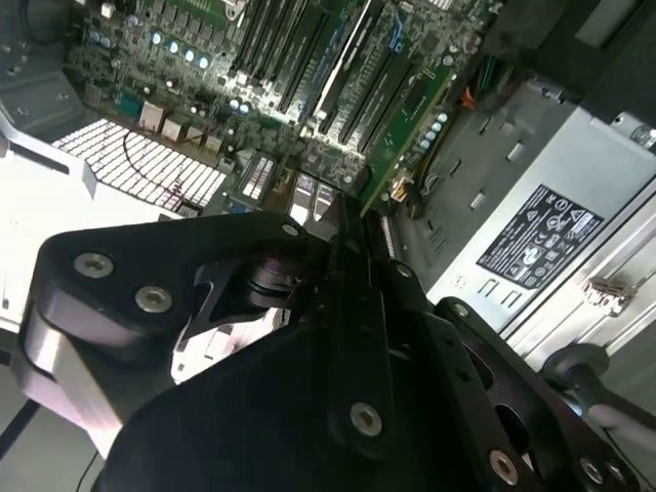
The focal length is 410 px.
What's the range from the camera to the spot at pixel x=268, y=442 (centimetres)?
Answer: 6.0
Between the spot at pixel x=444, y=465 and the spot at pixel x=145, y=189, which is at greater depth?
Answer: spot at pixel x=145, y=189
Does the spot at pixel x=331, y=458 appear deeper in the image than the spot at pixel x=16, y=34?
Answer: Nope.
